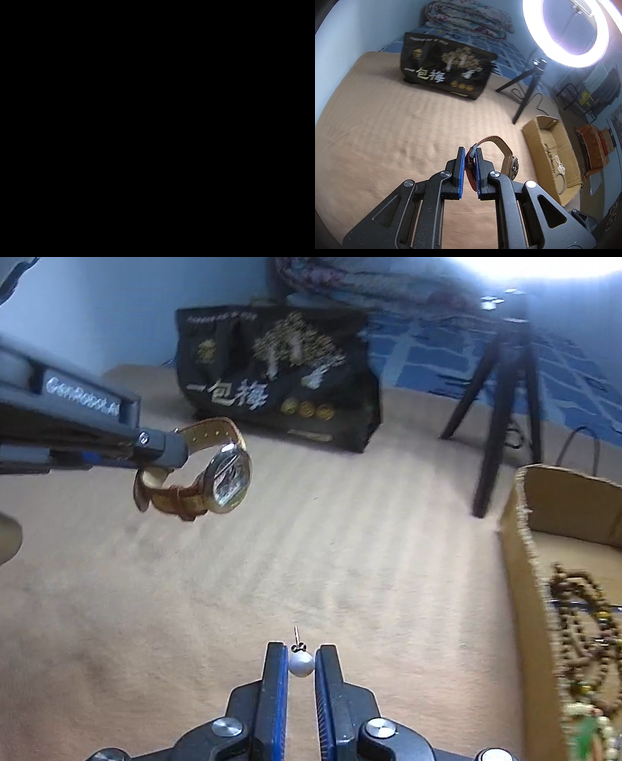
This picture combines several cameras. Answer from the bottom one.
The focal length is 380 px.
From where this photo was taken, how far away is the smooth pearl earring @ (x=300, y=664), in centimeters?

11.7cm

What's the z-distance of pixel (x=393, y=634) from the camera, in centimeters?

22.7cm

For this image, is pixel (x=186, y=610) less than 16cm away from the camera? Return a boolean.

false

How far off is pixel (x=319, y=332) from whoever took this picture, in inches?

13.2in

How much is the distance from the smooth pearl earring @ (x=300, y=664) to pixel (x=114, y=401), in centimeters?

10.6cm

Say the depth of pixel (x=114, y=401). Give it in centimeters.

10.9cm

